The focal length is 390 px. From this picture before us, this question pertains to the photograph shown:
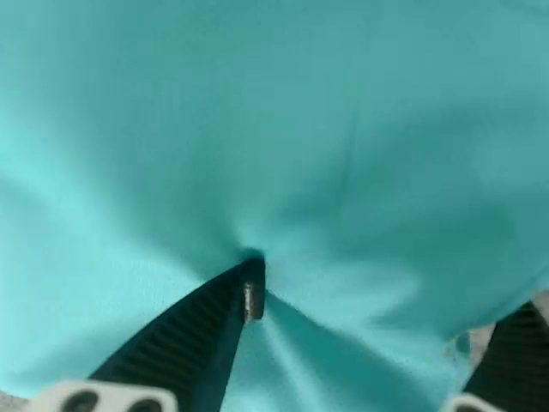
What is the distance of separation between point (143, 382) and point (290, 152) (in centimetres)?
6.6

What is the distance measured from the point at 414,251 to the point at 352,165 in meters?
0.032

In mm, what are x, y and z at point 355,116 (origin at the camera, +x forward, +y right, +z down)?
(101, 19, -24)

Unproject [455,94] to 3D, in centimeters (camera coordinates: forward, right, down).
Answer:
(9.6, 4.3, -2.8)

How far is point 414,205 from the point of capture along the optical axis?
0.109 m

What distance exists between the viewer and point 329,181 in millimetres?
109

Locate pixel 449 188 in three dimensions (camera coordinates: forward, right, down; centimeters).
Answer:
(10.6, 4.5, -0.5)

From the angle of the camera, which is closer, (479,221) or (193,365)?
(193,365)

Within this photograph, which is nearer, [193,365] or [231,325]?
[193,365]

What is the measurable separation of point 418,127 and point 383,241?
3.4 centimetres

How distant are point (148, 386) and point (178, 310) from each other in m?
0.023

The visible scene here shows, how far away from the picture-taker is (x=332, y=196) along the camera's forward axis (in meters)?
0.110

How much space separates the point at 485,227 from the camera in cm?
10.9

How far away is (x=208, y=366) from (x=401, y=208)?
2.58 inches

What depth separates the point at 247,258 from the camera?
0.123 m

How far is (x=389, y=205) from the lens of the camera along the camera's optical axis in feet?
0.360

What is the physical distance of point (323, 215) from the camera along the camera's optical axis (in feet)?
0.372

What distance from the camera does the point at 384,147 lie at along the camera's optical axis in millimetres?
103

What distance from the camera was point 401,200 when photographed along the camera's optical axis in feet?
0.356

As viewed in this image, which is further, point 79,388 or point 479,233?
point 479,233
